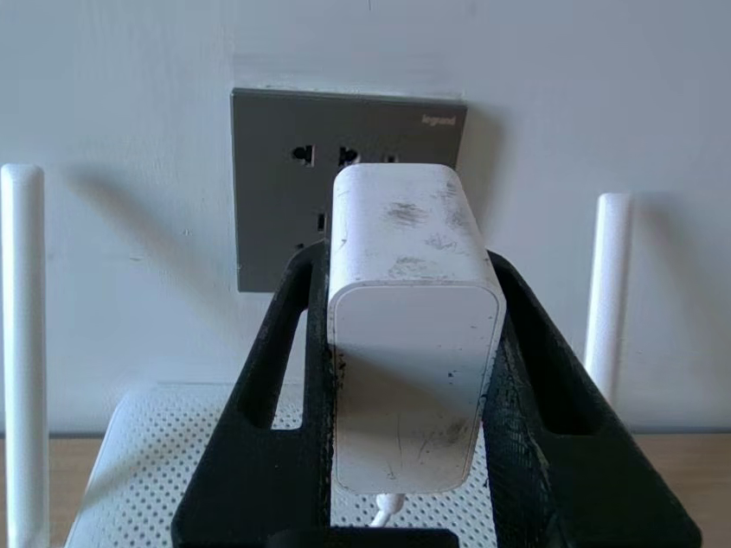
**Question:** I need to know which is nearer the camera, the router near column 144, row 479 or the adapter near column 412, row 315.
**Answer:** adapter

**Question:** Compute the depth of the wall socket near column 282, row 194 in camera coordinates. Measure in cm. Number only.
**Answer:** 22.5

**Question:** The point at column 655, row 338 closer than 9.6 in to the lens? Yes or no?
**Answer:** No

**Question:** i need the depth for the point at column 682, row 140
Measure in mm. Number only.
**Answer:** 248

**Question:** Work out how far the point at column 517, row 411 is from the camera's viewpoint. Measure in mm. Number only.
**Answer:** 83

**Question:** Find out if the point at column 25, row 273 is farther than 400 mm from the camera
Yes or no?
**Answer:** No

